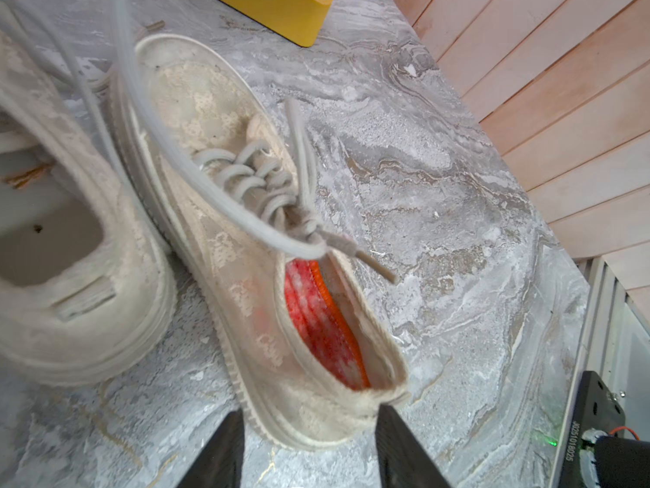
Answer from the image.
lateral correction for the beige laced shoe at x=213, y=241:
left
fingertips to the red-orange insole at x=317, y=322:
55mm
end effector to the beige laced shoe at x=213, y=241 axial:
65mm
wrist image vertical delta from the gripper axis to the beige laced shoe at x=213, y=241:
up: 30mm
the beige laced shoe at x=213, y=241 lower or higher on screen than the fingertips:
higher
